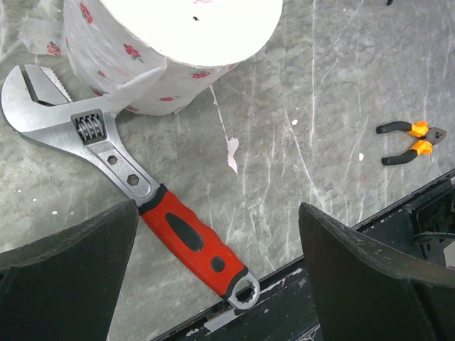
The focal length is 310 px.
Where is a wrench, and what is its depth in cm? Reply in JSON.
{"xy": [70, 126], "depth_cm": 20.9}
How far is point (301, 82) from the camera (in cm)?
33.2
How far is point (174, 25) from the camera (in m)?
0.142
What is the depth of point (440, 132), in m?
0.440
